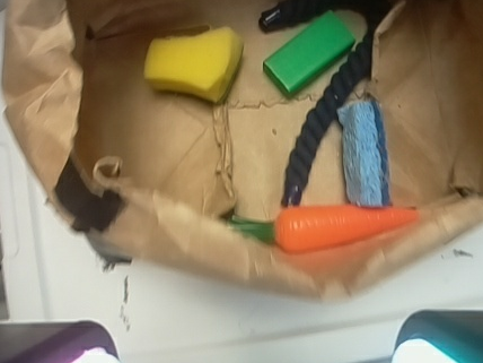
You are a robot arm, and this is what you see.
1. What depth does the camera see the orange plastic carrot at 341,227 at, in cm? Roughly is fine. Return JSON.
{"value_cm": 23}
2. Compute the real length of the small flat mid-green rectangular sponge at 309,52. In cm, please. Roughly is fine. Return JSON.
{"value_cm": 7}
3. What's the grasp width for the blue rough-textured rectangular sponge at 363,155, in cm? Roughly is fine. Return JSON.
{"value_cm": 3}
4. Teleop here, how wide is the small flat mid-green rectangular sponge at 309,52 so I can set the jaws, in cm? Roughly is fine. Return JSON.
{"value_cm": 3}
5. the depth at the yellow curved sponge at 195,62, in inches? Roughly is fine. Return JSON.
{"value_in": 9}
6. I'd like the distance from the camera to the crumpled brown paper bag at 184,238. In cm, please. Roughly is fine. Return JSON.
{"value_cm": 14}
